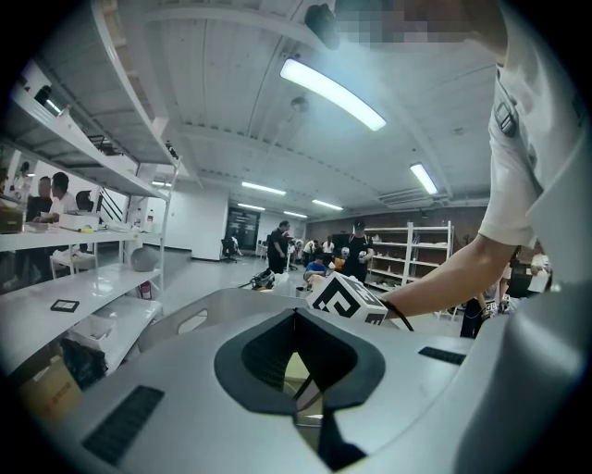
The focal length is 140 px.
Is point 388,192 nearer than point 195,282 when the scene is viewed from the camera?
No

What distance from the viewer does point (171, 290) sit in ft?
7.29

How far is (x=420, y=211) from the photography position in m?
3.02

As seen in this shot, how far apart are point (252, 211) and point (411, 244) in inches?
217.30

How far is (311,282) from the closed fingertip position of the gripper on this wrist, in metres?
3.43

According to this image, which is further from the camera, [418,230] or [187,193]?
[187,193]

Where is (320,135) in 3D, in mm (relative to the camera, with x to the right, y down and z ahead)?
(446, -1800, 2095)

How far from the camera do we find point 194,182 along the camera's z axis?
4498mm

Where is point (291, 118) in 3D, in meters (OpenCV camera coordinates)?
(-0.047, -1.877, 1.775)

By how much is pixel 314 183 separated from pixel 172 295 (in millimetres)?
4503

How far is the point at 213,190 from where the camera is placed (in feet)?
15.92

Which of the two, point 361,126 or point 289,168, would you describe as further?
point 289,168

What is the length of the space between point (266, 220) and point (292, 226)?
1.08 meters

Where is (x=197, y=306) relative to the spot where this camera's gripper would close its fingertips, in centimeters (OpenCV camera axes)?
(-19.5, 7.8, 11.2)

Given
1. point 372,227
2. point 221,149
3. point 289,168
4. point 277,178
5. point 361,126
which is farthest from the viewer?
point 372,227

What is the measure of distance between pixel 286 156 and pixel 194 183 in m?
4.14

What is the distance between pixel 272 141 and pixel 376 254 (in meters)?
4.47

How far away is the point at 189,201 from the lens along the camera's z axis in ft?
14.77

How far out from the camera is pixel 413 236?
341.6cm

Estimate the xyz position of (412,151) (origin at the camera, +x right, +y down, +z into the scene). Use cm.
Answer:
(209.7, -156.7, 182.1)

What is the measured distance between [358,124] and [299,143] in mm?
1151

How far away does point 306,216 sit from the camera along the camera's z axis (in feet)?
18.03

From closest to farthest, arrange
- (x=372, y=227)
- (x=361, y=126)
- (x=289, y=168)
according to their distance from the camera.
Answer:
(x=361, y=126), (x=289, y=168), (x=372, y=227)

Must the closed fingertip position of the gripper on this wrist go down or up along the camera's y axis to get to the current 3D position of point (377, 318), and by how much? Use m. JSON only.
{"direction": "down", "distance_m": 0.042}

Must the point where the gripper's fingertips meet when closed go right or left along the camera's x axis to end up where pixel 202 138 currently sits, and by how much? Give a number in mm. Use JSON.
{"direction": "left", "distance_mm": 1726}

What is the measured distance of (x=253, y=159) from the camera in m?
3.08

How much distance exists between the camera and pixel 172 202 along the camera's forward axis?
4194 millimetres
